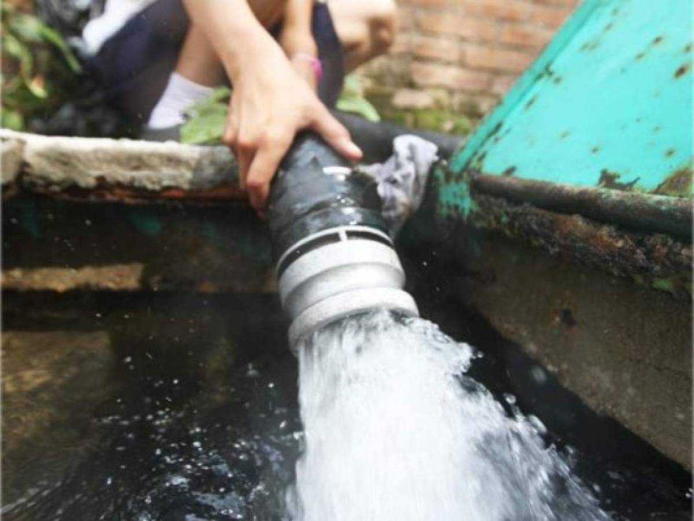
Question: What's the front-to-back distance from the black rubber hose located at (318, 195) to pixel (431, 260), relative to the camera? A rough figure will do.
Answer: Approx. 171 mm.

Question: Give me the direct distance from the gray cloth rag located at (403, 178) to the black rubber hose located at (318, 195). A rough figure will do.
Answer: Approx. 165 mm.

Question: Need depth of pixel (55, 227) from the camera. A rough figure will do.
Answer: Approx. 735 mm.

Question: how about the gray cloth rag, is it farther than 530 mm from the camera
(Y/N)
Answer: Y.

